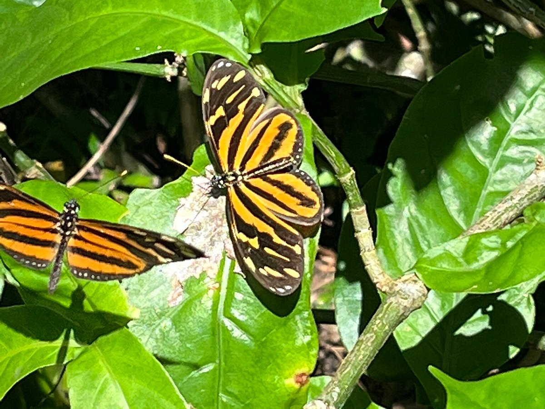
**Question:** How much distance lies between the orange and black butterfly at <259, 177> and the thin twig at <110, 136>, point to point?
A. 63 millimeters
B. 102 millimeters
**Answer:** B

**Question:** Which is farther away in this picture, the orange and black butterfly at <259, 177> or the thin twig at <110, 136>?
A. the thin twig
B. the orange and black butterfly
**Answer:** A

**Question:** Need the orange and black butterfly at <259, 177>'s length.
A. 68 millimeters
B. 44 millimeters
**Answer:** A

